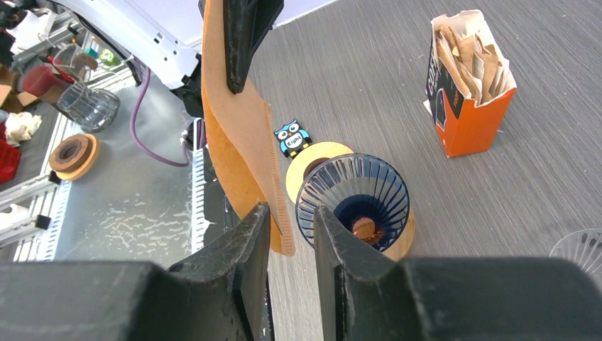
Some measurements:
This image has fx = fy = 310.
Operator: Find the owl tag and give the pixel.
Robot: [292, 137]
